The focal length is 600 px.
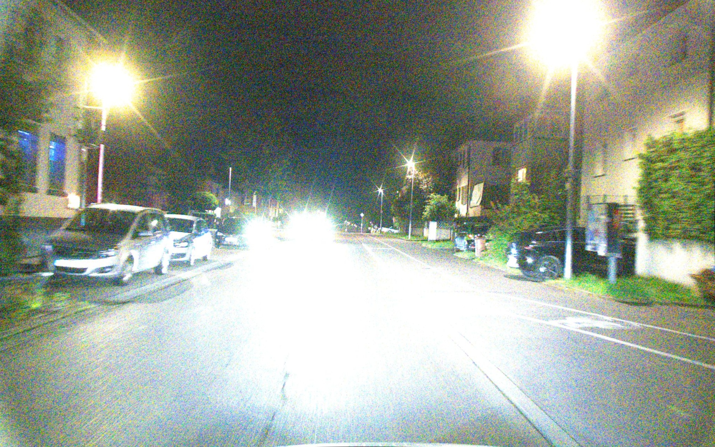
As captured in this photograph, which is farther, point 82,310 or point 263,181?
point 263,181

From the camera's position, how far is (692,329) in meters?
8.80

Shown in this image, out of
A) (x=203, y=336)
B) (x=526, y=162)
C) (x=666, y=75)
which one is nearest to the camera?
(x=203, y=336)

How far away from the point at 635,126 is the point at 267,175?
73.9ft

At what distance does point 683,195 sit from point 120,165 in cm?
3168

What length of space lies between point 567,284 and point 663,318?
476 centimetres

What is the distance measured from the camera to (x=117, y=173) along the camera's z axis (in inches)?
1445

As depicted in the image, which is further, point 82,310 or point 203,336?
point 82,310

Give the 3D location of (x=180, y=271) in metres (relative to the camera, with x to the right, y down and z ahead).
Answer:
(-5.02, 1.36, 16.56)

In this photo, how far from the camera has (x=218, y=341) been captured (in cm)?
752

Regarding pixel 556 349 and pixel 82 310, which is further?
pixel 82 310

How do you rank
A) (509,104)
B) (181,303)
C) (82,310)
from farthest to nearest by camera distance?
(509,104) > (181,303) > (82,310)

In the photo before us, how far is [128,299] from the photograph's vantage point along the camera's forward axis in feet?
35.9

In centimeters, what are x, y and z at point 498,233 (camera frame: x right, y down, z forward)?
(502, 49, 2235)

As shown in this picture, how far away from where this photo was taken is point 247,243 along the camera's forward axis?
2807 cm

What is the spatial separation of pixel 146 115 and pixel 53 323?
30.4 m

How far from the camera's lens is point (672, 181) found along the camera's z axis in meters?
14.8

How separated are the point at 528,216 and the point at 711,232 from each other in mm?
8405

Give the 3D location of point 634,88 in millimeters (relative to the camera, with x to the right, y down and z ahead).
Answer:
(9348, -4320, 20721)

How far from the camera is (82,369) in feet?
19.5

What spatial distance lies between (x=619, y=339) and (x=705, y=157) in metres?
7.94

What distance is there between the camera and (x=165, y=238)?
1508 centimetres

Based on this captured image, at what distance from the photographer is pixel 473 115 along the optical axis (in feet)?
164
